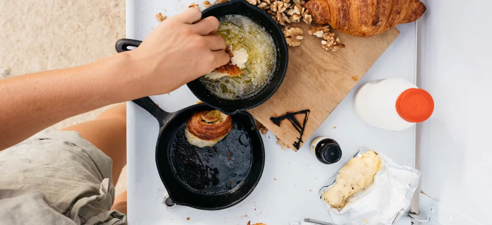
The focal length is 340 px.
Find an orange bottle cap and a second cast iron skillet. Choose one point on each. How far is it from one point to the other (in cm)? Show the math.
Orange bottle cap: at (415, 105), depth ~ 44.0 cm
Second cast iron skillet: at (206, 160), depth ~ 53.8 cm
Difference in the image plane ~ 29.6 cm
Depth difference = 53.8 - 44.0 = 9.8 cm
Distance = sqrt(difference in the image plane**2 + depth difference**2) = sqrt(29.6**2 + 9.8**2) = 31.2 cm
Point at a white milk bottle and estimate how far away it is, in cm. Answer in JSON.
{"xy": [392, 103], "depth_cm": 47.5}
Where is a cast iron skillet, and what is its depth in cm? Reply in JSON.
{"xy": [170, 175], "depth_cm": 52.3}
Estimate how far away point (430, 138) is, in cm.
55.6
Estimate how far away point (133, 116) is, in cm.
52.6
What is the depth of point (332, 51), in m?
0.526
